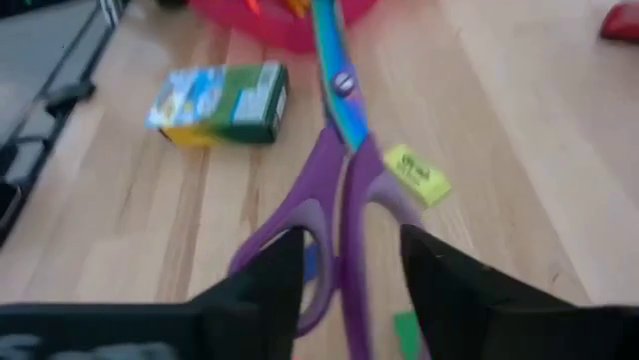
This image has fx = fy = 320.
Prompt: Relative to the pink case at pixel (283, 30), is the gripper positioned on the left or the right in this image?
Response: Right

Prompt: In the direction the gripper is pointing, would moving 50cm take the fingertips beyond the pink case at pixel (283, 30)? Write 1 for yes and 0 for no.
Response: 1

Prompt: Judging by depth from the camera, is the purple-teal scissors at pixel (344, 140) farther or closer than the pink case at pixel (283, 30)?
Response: Closer

